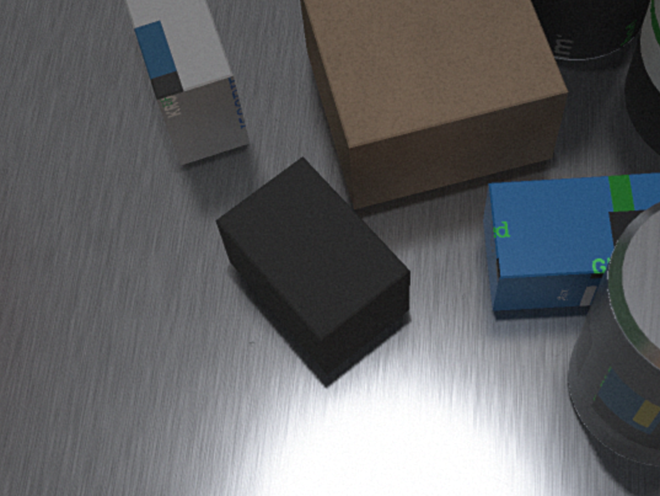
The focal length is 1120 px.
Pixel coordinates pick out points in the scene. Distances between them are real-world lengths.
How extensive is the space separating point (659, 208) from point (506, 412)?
12.6 centimetres

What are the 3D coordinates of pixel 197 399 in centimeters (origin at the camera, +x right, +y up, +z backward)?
(-5.8, -6.6, -48.9)

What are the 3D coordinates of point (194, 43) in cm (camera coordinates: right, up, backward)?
(-6.0, 9.0, -49.7)

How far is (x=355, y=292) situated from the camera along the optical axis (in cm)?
45.8

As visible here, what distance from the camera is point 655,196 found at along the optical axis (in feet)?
1.562

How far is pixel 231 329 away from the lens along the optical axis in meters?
0.502

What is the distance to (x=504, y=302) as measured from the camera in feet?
1.604

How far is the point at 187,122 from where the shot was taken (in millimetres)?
509

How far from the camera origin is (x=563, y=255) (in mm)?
467

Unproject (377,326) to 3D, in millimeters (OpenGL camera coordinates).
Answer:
(21, -34, -488)

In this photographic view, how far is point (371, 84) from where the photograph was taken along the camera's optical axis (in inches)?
19.05

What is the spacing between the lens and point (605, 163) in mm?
527

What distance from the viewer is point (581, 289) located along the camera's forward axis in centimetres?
48.0

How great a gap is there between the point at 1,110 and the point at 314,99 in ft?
0.512
